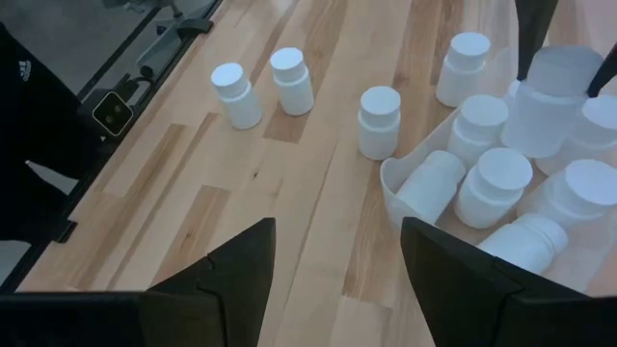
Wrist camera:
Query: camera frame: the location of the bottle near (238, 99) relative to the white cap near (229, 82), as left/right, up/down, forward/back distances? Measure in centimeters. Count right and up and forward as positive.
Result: [0.5, -1.4, 1.6]
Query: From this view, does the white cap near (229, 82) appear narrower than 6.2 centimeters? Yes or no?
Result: Yes.
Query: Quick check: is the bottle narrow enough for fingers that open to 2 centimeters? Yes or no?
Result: No.
